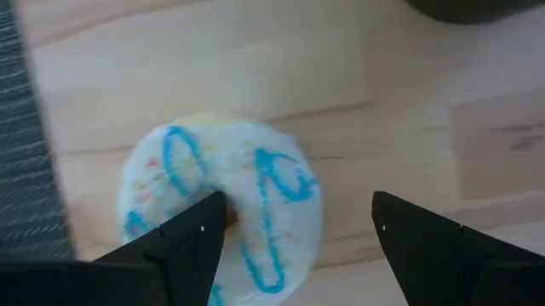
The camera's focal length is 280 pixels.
Which one is more in the foreground, the spot at (173, 185) or the spot at (203, 291)? the spot at (203, 291)
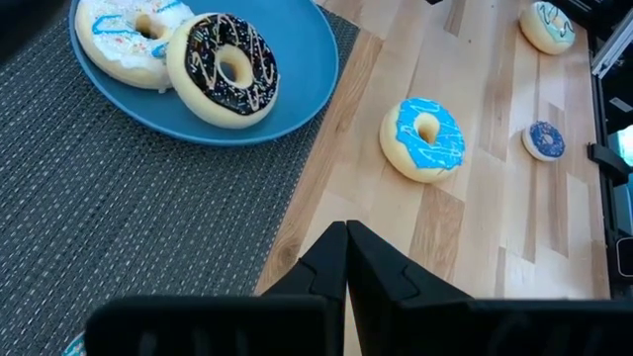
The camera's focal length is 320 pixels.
Which one is more in the foreground, the spot at (481, 91) or the spot at (130, 56)? the spot at (130, 56)
